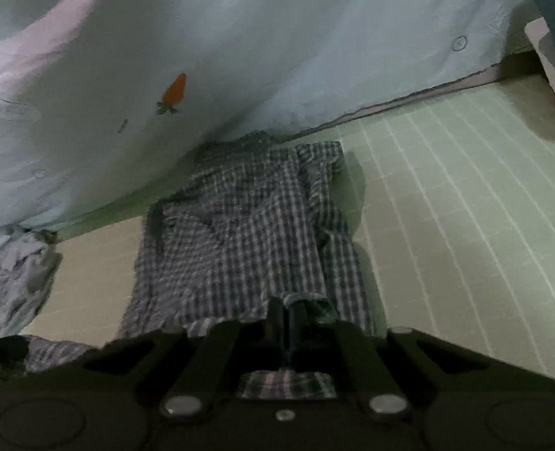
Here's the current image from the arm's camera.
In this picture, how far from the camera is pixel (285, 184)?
Approximately 14.8 inches
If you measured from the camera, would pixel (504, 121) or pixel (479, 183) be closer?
Pixel (479, 183)
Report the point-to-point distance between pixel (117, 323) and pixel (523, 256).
Approximately 18.1 inches
